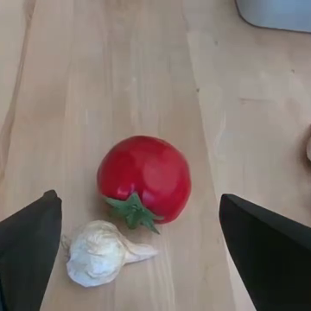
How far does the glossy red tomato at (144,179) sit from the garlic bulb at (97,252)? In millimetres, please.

56 millimetres

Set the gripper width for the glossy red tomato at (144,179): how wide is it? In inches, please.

2.6 inches

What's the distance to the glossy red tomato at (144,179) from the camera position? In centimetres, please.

18.6 centimetres

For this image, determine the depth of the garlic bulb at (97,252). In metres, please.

0.180 metres

